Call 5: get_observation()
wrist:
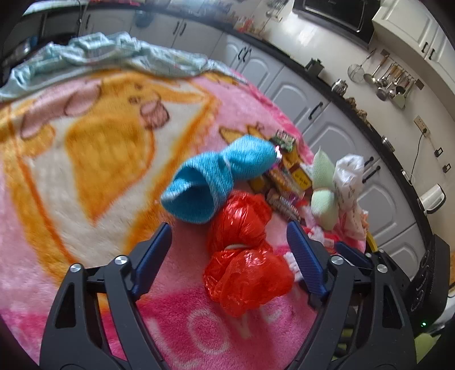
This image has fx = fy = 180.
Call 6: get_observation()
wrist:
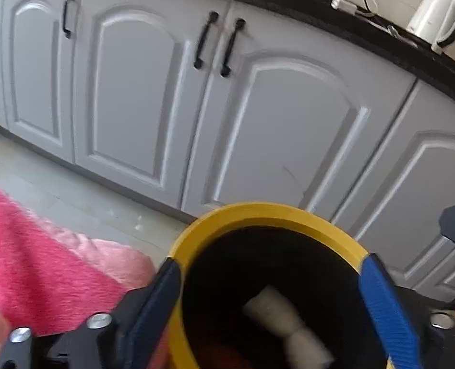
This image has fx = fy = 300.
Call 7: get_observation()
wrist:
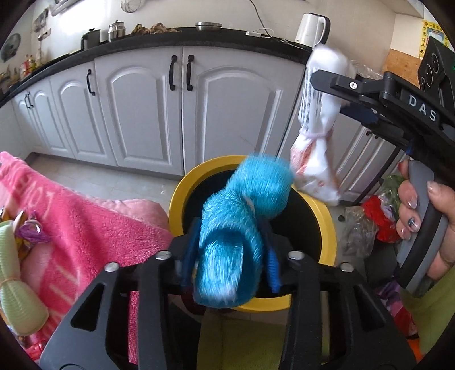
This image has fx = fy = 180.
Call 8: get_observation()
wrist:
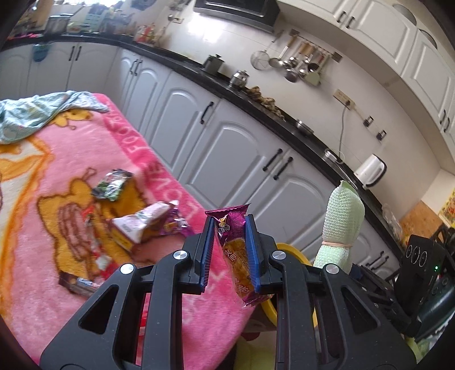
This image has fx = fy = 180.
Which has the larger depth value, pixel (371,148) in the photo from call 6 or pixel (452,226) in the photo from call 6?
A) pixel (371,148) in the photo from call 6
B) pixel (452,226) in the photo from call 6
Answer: A) pixel (371,148) in the photo from call 6
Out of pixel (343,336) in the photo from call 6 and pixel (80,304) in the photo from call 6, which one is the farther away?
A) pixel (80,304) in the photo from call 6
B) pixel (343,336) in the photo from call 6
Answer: B) pixel (343,336) in the photo from call 6
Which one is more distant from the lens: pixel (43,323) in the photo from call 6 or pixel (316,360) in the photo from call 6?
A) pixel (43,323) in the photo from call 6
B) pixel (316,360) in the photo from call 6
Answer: B) pixel (316,360) in the photo from call 6
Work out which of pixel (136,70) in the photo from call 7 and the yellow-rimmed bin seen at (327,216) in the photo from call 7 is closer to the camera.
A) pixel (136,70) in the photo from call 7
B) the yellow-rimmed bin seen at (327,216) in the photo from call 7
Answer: B) the yellow-rimmed bin seen at (327,216) in the photo from call 7
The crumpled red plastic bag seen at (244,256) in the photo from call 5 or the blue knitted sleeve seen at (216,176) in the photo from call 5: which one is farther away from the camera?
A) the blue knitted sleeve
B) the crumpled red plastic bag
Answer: A) the blue knitted sleeve
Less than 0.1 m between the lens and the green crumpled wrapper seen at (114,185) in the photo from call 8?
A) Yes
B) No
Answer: B) No
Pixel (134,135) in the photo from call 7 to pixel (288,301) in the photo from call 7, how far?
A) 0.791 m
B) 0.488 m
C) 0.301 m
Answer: A) 0.791 m
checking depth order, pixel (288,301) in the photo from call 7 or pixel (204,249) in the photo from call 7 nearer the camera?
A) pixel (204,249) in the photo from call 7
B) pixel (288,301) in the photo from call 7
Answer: A) pixel (204,249) in the photo from call 7
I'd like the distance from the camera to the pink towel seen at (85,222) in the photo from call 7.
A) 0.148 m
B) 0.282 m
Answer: A) 0.148 m
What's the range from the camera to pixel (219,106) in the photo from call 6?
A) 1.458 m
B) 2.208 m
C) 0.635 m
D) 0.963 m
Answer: C) 0.635 m
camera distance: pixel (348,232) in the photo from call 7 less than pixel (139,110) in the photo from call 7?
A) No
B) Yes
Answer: A) No
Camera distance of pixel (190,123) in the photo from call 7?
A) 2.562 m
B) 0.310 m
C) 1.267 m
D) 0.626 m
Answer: D) 0.626 m
